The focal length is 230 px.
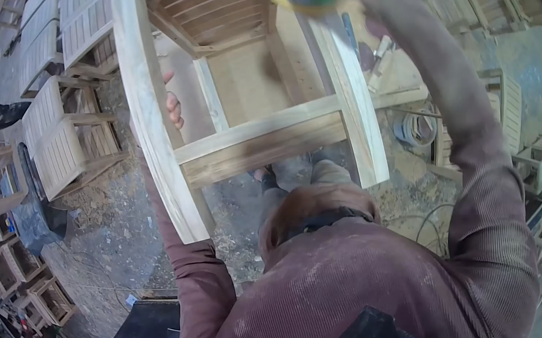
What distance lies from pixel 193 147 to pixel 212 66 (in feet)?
1.89

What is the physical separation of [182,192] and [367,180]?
0.798 ft

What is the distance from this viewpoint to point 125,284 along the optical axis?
4.891ft

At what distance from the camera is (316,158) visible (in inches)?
42.14

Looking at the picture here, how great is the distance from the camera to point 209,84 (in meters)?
0.68

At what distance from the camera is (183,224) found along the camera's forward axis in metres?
0.28

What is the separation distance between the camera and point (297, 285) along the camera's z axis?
0.613 feet

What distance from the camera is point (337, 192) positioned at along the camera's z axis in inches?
16.32

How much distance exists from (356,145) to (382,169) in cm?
5.2

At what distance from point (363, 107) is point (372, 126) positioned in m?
0.03

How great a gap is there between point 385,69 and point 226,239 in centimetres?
125.2

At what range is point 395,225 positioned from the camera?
1.31 m

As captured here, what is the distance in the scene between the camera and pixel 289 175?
4.125ft

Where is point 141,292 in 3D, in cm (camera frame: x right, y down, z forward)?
(-110.4, 106.1, 146.9)

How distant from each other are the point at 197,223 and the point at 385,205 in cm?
131.4

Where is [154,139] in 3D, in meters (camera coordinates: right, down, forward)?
(-0.150, -0.039, 0.261)

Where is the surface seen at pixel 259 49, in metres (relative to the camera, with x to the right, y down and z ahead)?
(-0.037, -0.409, 0.688)

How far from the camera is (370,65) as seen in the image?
70.6cm
